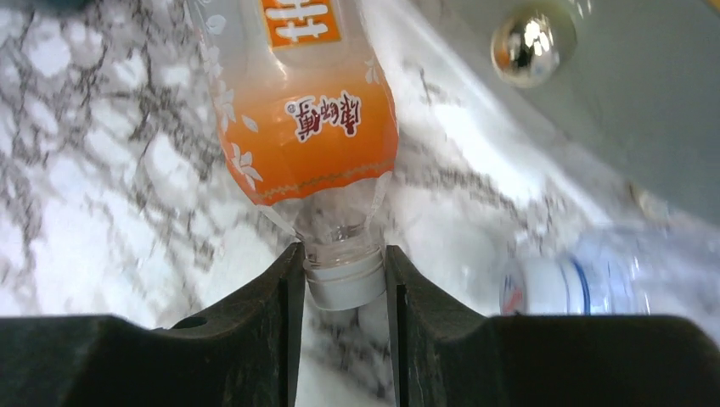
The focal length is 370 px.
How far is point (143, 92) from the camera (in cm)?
18.0
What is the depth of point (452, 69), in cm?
16.9
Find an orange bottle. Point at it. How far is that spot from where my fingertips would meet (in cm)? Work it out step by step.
Where the fingertips would meet: pixel (345, 251), depth ≈ 14.9 cm
Orange bottle: pixel (300, 91), depth ≈ 11.0 cm
Ahead = object depth − fingertip depth = 11.0 − 14.9 = -3.9 cm
Right of the fingertips ≈ -1.2 cm
Down from the fingertips ≈ -5.3 cm
Straight-line distance = √(ahead² + right² + down²) = √((-3.9)² + (-1.2)² + (-5.3)²) = 6.7 cm
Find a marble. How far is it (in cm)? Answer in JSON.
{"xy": [136, 235], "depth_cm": 17.5}
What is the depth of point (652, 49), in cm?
16.3
